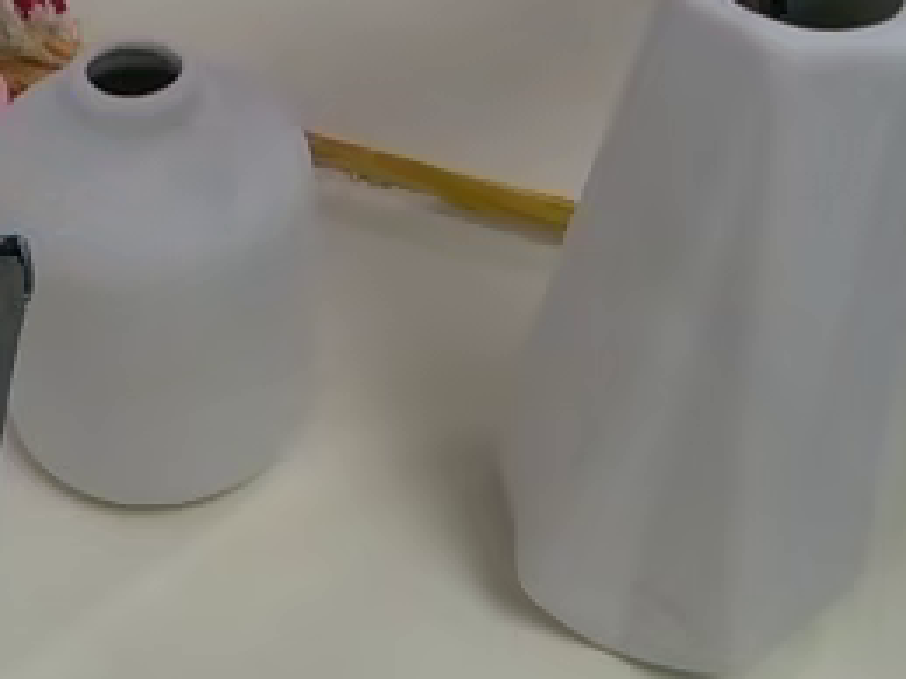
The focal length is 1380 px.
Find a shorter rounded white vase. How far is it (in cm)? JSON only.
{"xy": [152, 173], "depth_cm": 23.6}
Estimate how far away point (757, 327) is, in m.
0.204
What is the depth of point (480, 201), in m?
0.345
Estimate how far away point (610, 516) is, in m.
0.235
